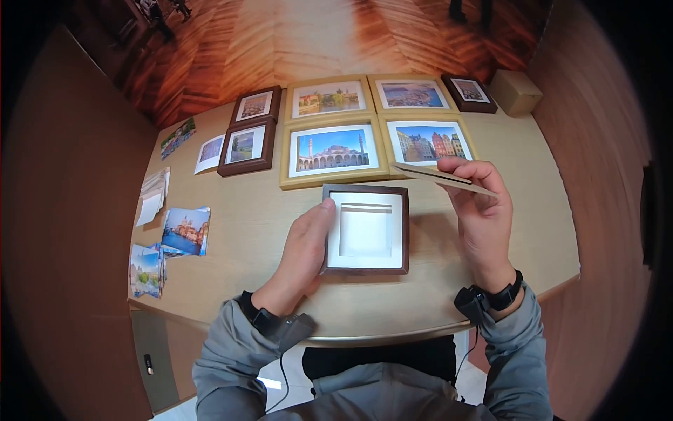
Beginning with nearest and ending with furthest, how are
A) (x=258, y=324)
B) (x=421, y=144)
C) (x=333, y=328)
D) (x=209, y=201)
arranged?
(x=258, y=324) < (x=333, y=328) < (x=421, y=144) < (x=209, y=201)

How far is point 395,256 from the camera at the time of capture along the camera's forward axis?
0.28m

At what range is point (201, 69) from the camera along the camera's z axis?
1.221 ft

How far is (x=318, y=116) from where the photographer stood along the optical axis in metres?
0.42

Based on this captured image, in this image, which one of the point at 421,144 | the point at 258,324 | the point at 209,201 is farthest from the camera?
the point at 209,201

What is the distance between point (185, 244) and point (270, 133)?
302 mm

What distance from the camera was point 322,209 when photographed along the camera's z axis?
0.27 meters

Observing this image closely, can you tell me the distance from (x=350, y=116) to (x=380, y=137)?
0.08m

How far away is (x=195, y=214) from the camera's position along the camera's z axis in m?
0.41

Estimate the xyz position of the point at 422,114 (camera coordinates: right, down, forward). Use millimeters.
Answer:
(198, -212, 391)

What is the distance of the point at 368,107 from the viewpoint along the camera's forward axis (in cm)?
41.1

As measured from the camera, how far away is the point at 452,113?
1.261 ft

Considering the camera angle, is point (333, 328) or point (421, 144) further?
point (421, 144)

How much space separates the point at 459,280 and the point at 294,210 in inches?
12.18

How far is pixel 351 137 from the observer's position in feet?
1.33

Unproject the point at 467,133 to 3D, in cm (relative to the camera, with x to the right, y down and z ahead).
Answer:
(28.9, -16.9, 35.8)

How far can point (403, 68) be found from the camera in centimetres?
42.3

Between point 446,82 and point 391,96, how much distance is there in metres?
0.17

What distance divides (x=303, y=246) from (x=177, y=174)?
442 mm

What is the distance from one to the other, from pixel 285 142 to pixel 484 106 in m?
0.49

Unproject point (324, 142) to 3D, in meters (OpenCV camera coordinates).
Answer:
(-0.007, -0.143, 0.408)

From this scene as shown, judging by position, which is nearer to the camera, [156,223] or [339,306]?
[339,306]

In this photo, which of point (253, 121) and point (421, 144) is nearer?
point (421, 144)
